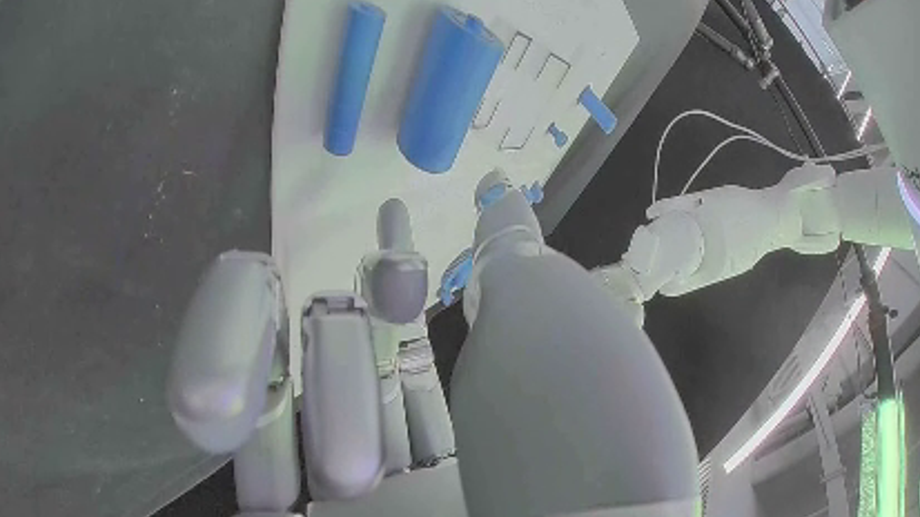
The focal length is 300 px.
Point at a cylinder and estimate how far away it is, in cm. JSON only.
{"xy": [460, 59], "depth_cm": 11.4}
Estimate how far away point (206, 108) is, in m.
0.08
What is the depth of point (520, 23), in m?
0.15
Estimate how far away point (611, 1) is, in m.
0.20
